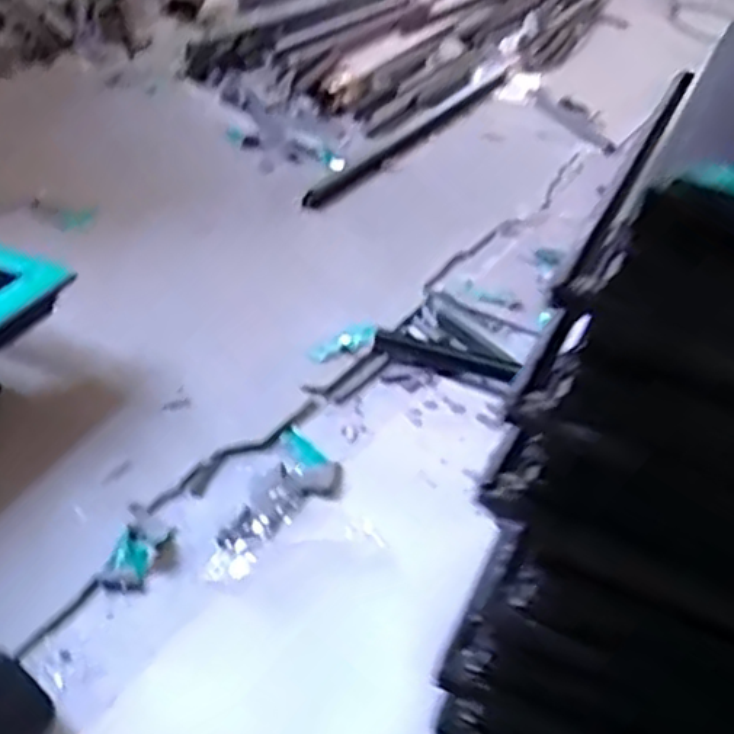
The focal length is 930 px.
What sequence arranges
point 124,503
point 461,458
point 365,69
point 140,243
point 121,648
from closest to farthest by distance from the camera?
point 121,648, point 124,503, point 461,458, point 140,243, point 365,69

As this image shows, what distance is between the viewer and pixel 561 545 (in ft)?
1.695

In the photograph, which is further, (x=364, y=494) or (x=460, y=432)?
(x=460, y=432)

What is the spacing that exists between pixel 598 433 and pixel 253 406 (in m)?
0.864

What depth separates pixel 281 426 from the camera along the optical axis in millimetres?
1227

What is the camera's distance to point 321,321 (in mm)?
1457

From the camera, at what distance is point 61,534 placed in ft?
3.220

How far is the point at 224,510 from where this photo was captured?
103.1 cm

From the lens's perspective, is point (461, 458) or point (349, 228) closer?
point (461, 458)

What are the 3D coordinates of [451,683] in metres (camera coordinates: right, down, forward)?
(0.050, 0.194, 0.560)

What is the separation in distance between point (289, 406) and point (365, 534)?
28.1 centimetres

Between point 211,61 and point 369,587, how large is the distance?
70.50 inches

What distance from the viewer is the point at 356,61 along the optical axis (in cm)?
266.8

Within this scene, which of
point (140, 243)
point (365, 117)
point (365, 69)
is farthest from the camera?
point (365, 69)

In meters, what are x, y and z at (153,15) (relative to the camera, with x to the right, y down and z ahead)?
(-0.609, -0.987, 2.630)

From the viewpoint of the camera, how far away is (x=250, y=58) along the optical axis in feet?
8.294

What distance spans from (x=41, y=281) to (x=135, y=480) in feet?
1.057

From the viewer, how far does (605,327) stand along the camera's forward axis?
44.7 cm

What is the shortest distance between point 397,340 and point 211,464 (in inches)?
14.63

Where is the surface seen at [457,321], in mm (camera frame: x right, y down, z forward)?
(139, -68, 1500)

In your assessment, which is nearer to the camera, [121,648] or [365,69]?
[121,648]

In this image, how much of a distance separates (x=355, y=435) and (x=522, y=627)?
698mm

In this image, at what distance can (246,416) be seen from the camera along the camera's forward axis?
1.259 metres
